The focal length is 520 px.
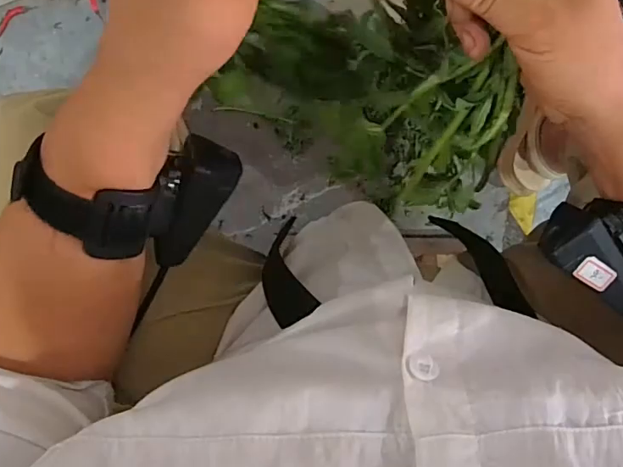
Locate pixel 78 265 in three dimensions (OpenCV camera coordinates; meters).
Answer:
(-0.107, 0.016, 0.223)

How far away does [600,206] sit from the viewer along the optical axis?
249 millimetres

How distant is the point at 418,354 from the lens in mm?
201

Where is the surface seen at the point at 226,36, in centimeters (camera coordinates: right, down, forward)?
(-3.2, -7.3, 18.3)

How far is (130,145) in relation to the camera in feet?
0.656

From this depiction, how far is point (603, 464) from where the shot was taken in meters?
0.154

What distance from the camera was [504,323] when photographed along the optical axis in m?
0.228

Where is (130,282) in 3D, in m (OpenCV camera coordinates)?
(-0.092, 0.026, 0.255)

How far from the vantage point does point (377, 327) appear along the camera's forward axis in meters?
0.225

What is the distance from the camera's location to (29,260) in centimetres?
22.1

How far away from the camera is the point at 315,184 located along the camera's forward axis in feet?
2.460

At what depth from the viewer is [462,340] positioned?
21.2cm
